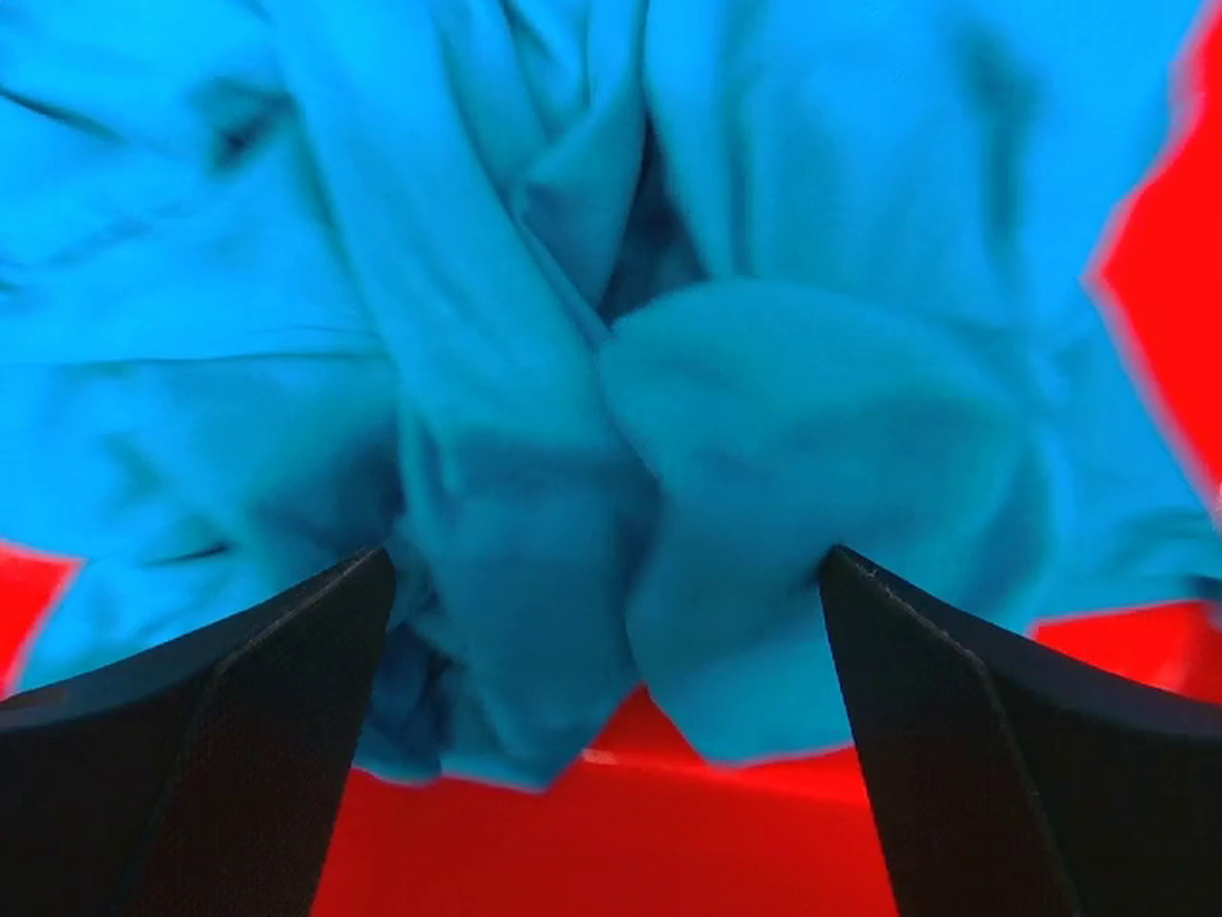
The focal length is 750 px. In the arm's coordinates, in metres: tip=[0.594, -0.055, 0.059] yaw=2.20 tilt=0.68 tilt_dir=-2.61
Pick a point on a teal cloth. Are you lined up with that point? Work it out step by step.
Teal cloth: at (558, 218)
Going straight down, the gripper lands at: (604, 563)
Error right in the picture ≈ -0.008 m
Error up in the picture ≈ 0.065 m
Picture right, in the arm's axes = (cos(yaw), sin(yaw)) = (cos(2.20), sin(2.20)) = (-0.589, 0.808)
Picture up, in the arm's axes = (-sin(yaw), cos(yaw)) = (-0.808, -0.589)
Move = error right × picture right + error up × picture up = -0.008 × (-0.589, 0.808) + 0.065 × (-0.808, -0.589) = (-0.048, -0.045) m
New position = tip + move = (0.594, -0.055) + (-0.048, -0.045) = (0.546, -0.100) m
Length of the move = √((-0.048)² + (-0.045)²) = 0.066 m
Lined up (within 0.02 m)? 0.066 ≥ 0.02, so no
